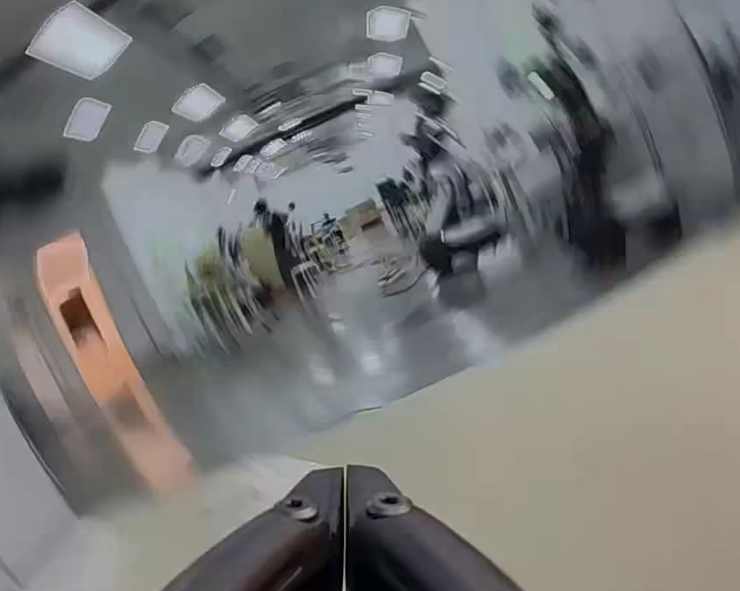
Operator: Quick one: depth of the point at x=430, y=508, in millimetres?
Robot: About 624 millimetres.
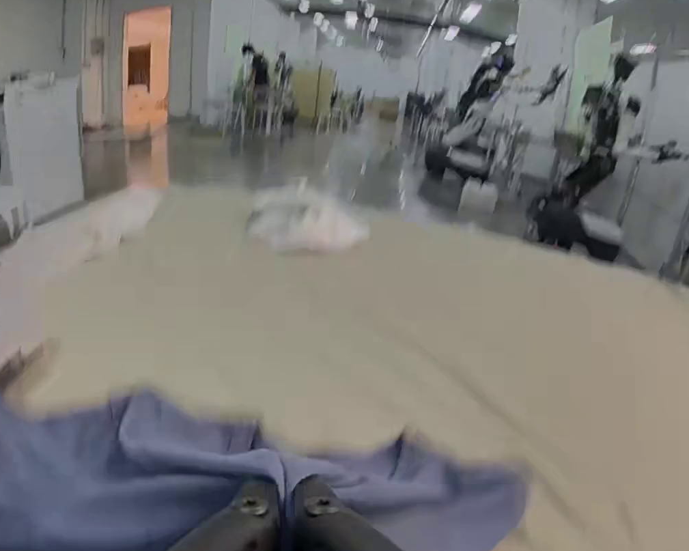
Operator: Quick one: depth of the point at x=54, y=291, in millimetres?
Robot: About 472 millimetres.
